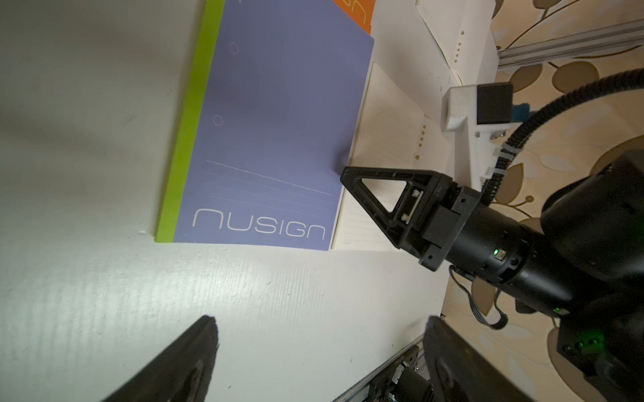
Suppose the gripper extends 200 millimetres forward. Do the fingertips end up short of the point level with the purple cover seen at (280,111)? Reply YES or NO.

NO.

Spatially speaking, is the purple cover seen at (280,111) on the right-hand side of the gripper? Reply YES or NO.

NO.

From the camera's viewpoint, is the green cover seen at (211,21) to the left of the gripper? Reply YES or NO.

YES.

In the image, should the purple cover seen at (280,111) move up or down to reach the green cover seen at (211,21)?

Up.

